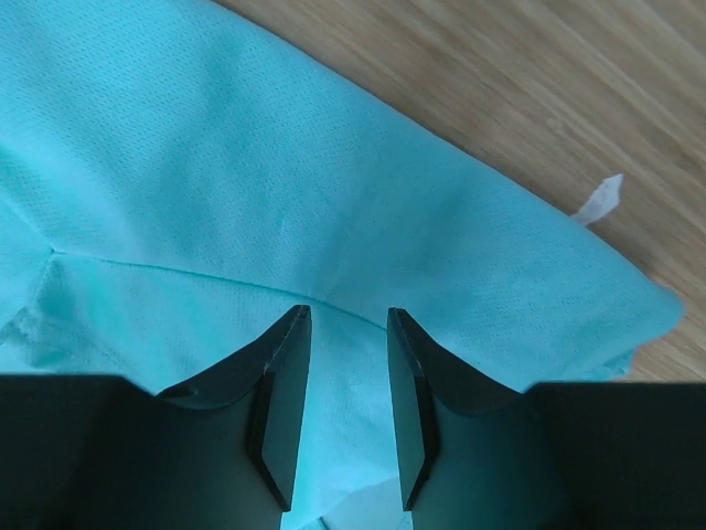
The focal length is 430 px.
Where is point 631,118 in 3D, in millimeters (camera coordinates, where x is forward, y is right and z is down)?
(144, 93, -49)

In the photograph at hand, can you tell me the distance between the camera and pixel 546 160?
0.150m

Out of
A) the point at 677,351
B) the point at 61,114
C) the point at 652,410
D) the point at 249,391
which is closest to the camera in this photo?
the point at 652,410

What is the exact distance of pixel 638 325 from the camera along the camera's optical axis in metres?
0.151

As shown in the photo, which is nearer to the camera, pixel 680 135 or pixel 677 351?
pixel 680 135

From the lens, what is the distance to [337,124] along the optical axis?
0.469 feet

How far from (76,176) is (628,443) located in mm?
156

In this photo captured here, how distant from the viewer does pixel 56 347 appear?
16.9cm

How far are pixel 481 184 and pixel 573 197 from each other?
0.037m

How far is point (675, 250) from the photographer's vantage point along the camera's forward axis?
0.527 feet

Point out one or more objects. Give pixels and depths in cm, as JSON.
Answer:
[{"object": "small white tag", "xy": [601, 199], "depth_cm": 15.4}, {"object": "teal t-shirt", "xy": [276, 166], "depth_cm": 14.9}]

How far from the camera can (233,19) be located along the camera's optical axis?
0.435ft

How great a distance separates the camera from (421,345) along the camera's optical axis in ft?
0.348

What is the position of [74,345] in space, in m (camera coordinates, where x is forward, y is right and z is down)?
(0.170, -0.112, 0.032)

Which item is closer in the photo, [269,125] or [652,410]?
[652,410]

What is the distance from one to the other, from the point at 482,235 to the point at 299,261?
66 mm

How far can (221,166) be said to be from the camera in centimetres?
14.7

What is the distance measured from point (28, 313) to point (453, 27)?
7.19 inches
